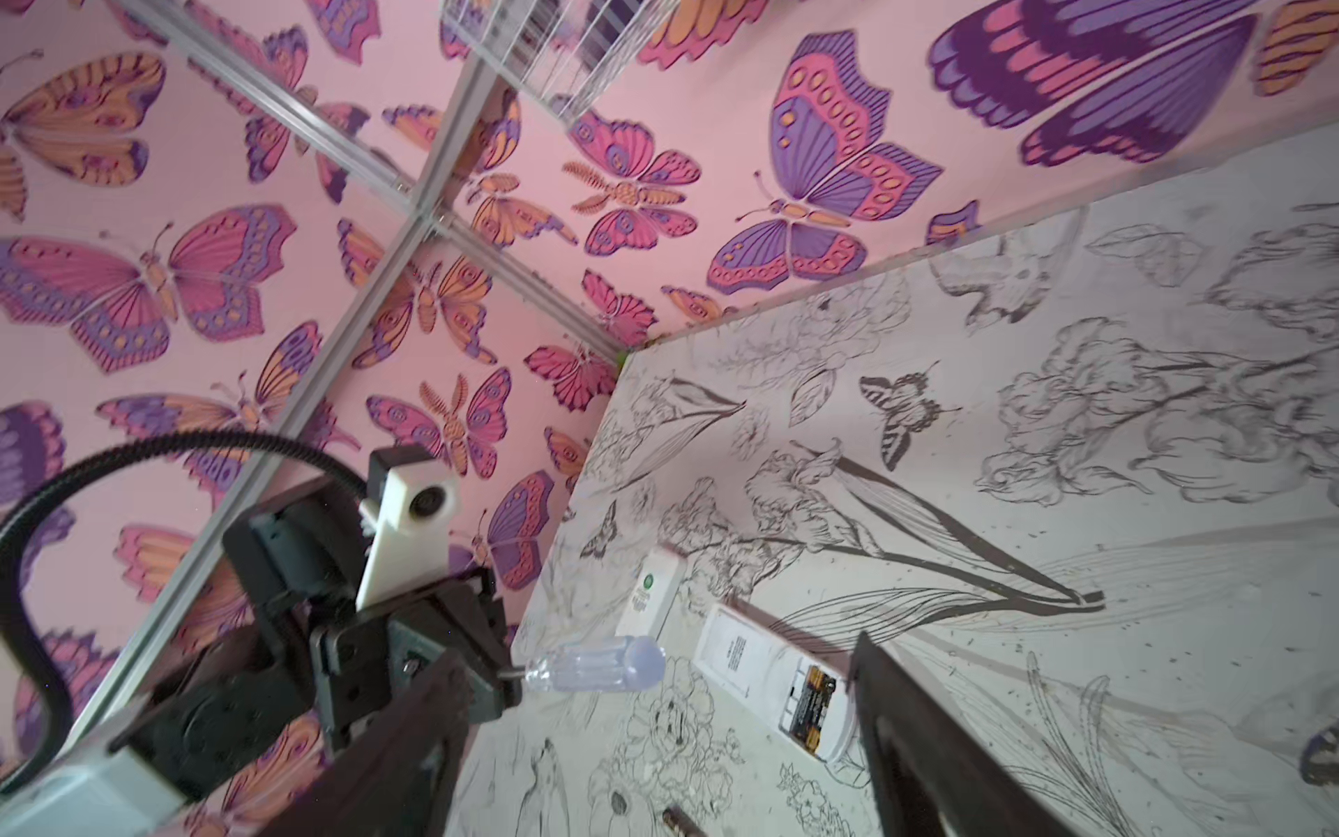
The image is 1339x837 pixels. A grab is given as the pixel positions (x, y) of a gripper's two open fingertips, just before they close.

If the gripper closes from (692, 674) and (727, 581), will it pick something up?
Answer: No

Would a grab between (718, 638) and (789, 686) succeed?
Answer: No

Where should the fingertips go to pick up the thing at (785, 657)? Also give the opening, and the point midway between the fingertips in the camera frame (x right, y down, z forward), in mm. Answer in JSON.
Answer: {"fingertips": [[752, 727], [787, 622]], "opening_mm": 77, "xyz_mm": [89, 196, 371]}

